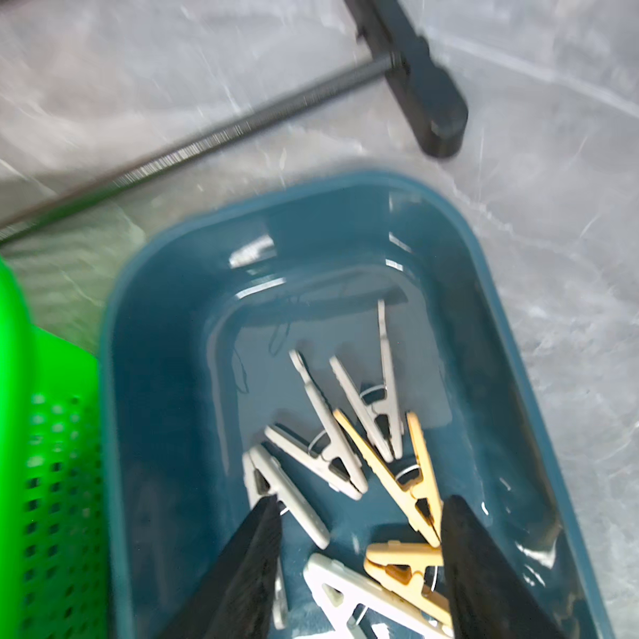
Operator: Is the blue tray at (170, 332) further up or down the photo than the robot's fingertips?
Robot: up
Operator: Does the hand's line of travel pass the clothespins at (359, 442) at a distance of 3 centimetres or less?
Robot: no
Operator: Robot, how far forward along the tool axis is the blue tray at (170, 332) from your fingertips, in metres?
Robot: 0.096 metres
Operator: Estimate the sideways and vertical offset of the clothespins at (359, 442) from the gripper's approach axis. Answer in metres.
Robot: left 0.002 metres, down 0.053 metres
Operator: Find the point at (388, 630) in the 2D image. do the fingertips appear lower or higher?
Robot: higher
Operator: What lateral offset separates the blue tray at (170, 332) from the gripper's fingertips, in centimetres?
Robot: left 9.9 centimetres
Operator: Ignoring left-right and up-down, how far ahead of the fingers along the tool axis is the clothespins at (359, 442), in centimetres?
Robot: 7.6 centimetres
